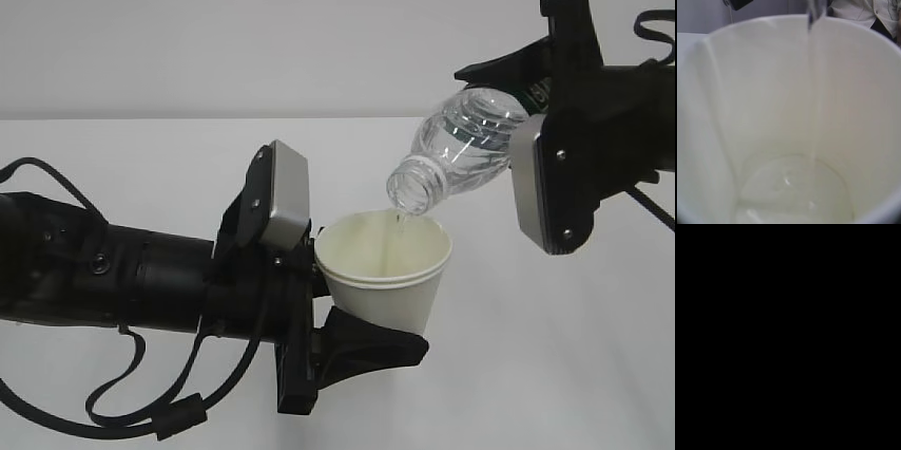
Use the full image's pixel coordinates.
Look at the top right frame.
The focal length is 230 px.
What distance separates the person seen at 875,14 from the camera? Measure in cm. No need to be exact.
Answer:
105cm
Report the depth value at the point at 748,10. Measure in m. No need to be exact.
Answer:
1.30m
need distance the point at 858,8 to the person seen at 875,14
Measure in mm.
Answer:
83mm
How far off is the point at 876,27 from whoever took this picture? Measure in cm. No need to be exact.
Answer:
111cm
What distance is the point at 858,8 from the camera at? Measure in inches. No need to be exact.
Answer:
41in
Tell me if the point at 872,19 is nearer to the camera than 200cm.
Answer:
Yes
